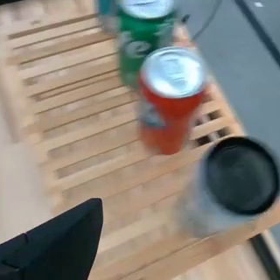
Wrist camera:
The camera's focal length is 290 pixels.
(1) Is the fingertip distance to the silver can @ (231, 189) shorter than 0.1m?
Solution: Yes.
